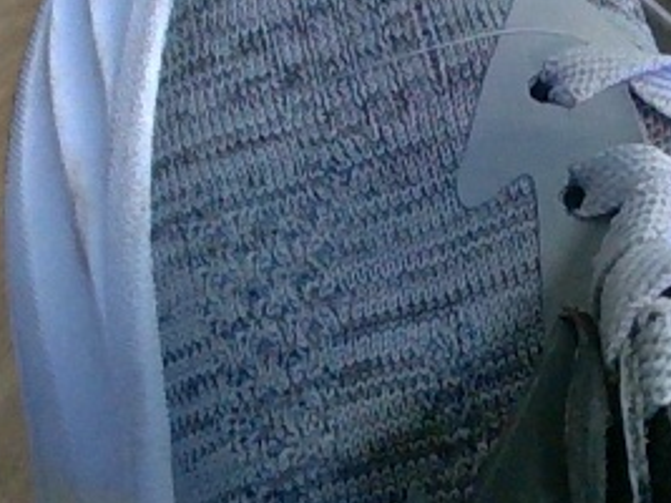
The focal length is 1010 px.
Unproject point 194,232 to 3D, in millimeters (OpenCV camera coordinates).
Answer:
(-15, -2, 112)

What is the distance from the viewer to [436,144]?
0.12m

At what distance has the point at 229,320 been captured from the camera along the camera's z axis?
0.357 feet

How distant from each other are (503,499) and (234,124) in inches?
2.34

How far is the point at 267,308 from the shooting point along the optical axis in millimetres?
109

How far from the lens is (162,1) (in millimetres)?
117

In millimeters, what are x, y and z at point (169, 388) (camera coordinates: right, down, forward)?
(-16, 13, 108)

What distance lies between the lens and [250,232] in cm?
11.2

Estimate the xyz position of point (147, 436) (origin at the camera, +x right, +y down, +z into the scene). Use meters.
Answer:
(-0.017, 0.017, 0.103)

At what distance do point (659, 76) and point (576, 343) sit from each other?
0.140ft

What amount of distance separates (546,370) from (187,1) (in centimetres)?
6.4

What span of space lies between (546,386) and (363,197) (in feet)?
0.13

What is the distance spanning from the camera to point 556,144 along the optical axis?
11.0cm

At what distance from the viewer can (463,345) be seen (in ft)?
0.35

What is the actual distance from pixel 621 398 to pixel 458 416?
1.04 inches

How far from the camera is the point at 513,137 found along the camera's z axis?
113 mm

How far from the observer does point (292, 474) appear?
0.338 feet
